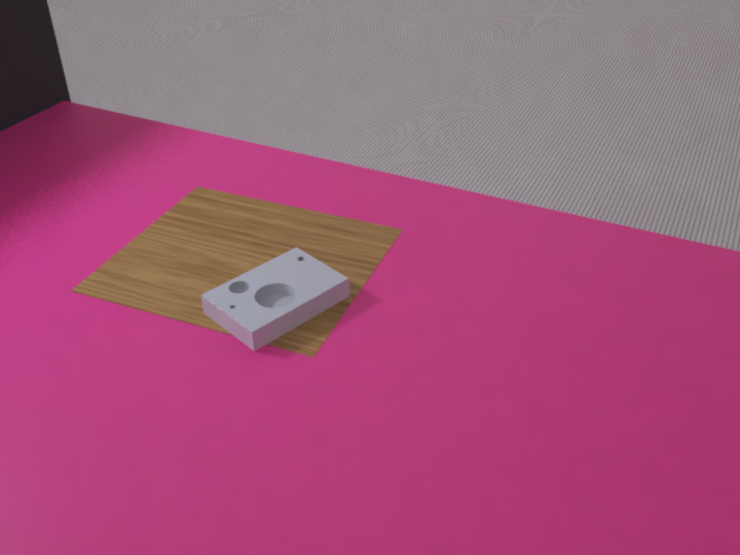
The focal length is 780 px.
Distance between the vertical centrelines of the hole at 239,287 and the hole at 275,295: 3.7 cm
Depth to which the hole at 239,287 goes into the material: 0.8 cm
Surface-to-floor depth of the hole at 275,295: 1.2 cm
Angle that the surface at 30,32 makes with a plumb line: 0 deg
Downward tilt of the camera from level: 35 deg
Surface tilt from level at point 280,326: 90 deg
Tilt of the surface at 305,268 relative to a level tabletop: 0 deg
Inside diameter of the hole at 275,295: 3.8 cm
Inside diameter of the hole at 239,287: 1.9 cm
